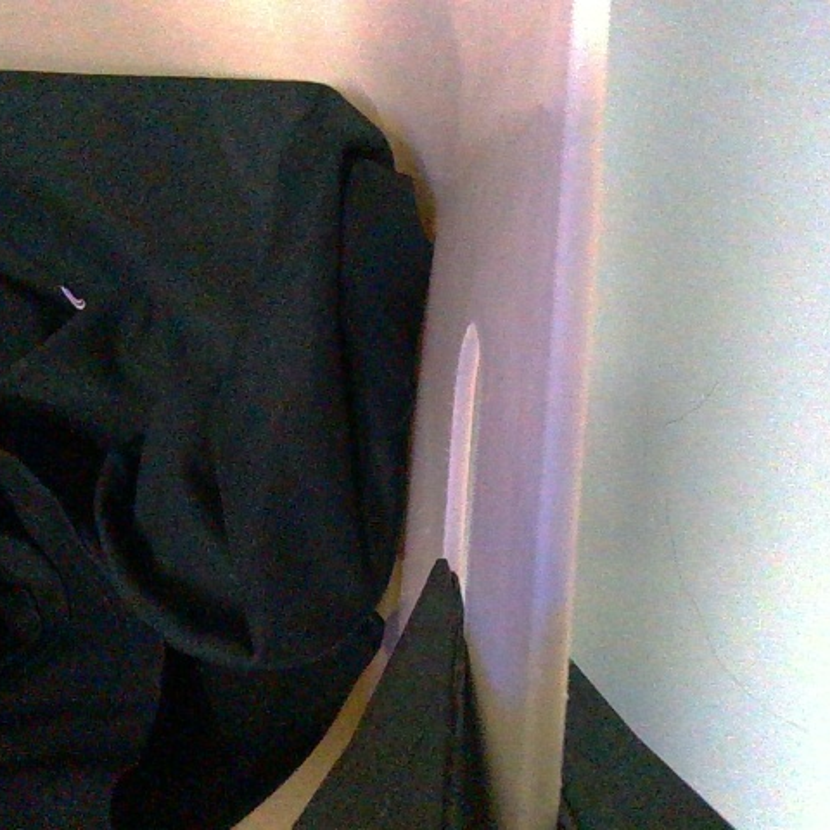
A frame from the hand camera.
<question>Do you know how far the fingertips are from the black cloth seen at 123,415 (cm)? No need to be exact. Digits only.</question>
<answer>16</answer>
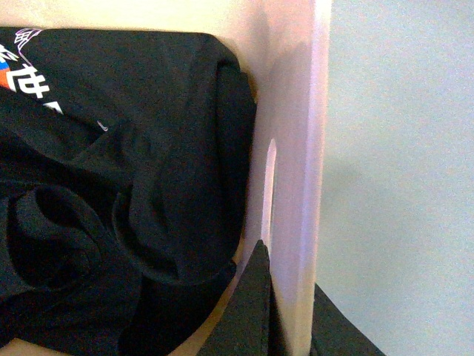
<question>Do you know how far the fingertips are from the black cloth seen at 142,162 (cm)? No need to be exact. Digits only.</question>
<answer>14</answer>
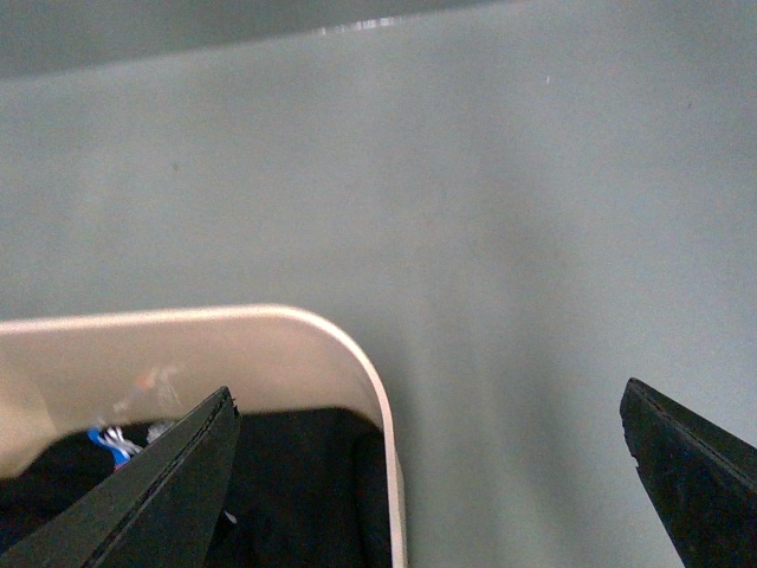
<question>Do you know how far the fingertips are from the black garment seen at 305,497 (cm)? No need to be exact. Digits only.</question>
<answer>20</answer>
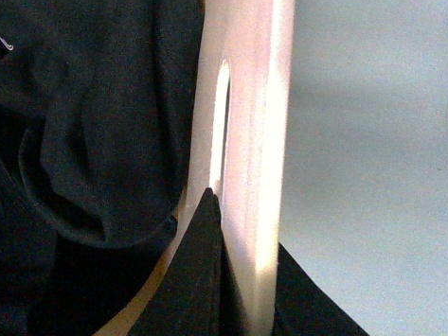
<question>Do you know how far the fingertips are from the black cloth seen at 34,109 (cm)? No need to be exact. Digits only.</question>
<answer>16</answer>
